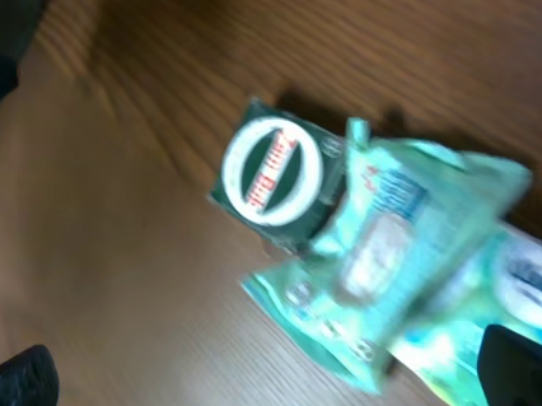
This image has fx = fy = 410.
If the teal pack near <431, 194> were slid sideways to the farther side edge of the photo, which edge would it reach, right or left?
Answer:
left
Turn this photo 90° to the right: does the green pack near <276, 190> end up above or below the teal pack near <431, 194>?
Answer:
above
